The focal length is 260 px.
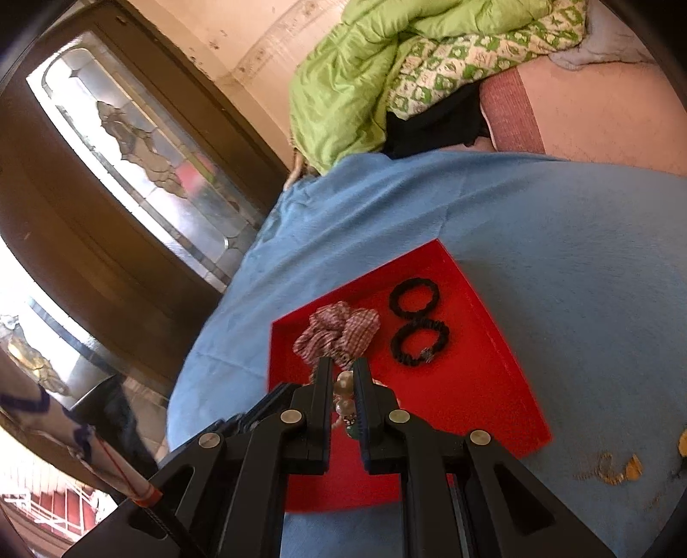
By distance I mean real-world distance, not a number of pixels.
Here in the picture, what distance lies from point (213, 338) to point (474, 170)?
1.860 feet

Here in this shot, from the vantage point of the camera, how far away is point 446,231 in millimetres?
330

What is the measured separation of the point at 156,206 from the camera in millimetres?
720

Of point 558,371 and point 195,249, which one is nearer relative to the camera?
point 558,371

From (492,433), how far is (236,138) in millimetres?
1165

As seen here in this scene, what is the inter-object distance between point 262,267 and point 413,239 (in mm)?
332

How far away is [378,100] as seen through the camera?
0.47 m

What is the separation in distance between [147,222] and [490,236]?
956mm

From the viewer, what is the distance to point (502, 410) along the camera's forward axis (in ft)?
0.56

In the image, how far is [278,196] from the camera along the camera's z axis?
1062 mm

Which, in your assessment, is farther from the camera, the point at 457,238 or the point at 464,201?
the point at 464,201

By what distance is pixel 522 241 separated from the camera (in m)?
0.25

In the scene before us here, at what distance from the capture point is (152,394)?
2.441 feet

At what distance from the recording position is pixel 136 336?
0.70 meters

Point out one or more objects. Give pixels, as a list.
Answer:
- glass door [142, 172]

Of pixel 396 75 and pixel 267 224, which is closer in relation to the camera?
pixel 396 75

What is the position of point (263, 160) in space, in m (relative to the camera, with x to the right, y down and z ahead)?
(-0.319, -0.572, 0.977)

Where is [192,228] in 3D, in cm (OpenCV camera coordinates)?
(-53.3, -24.3, 83.3)
